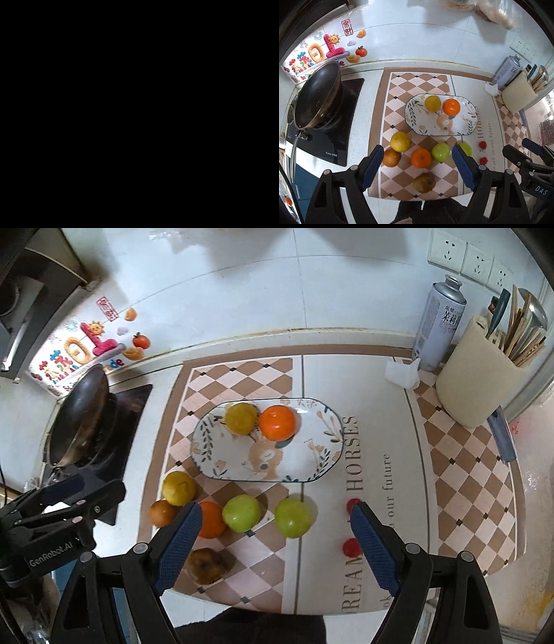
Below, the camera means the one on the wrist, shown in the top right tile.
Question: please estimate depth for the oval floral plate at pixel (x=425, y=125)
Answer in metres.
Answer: 0.362

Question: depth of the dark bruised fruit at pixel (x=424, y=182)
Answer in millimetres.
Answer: 245

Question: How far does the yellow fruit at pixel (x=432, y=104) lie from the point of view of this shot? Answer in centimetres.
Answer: 34.6

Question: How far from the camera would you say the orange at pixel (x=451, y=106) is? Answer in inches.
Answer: 13.6

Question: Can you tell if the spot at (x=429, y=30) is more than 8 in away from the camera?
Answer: Yes

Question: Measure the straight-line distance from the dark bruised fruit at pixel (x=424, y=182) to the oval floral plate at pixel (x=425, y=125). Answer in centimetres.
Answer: 18.8

